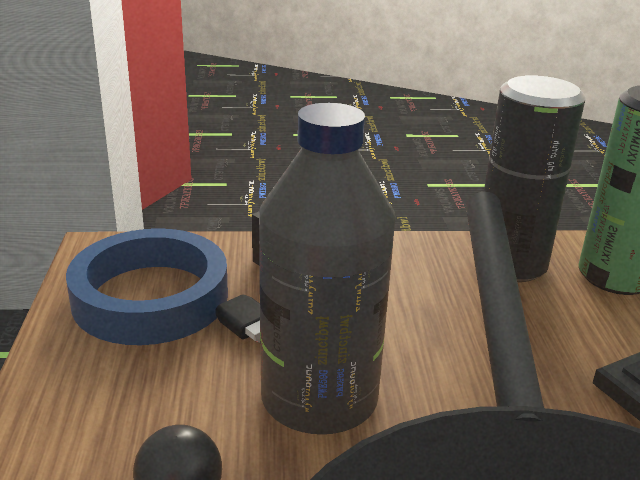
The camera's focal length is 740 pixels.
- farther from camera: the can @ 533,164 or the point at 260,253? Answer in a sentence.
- Seen from the camera, of the can @ 533,164 and the point at 260,253 the further one is the can @ 533,164.
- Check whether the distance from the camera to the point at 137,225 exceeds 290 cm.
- nope
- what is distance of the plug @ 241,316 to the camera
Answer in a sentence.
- The range from the camera to the plug @ 241,316 is 45.5 cm.
